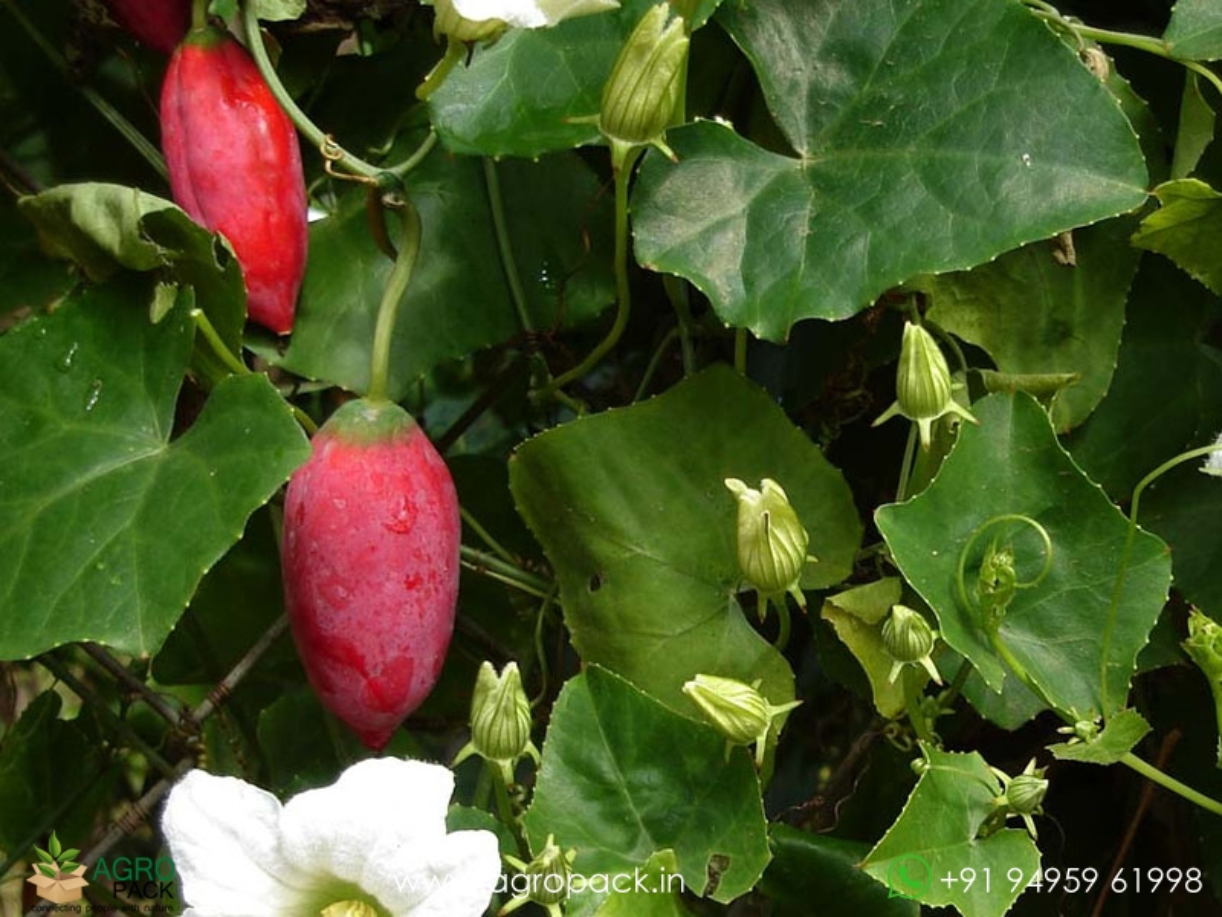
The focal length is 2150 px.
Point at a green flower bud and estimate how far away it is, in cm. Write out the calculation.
Location: (770, 540)
Opposite edges: (753, 488), (799, 607)
Apparent size = √((799 − 753)² + (607 − 488)²) = 128 px
Real size ≈ 1.9 cm
Distance = focal length × real size ÷ apparent size = 2150 × 1.9 ÷ 128 = 31.9 cm
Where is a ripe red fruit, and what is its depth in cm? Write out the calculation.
Location: (370, 567)
Opposite edges: (370, 402), (373, 748)
Apparent size = √((373 − 370)² + (748 − 402)²) = 346 px
Real size ≈ 5.2 cm
Distance = focal length × real size ÷ apparent size = 2150 × 5.2 ÷ 346 = 32.3 cm
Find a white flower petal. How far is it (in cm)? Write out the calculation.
Location: (367, 816)
Opposite edges: (284, 848), (452, 783)
Apparent size = √((452 − 284)² + (848 − 783)²) = 180 px
Real size ≈ 2.5 cm
Distance = focal length × real size ÷ apparent size = 2150 × 2.5 ÷ 180 = 29.9 cm
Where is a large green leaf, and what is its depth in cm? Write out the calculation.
Location: (675, 529)
Opposite edges: (627, 676), (724, 367)
Apparent size = √((724 − 627)² + (676 − 367)²) = 324 px
Real size ≈ 5.2 cm
Distance = focal length × real size ÷ apparent size = 2150 × 5.2 ÷ 324 = 34.5 cm
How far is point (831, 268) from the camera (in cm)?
33.1
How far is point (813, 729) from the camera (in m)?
0.424
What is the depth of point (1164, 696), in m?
0.380
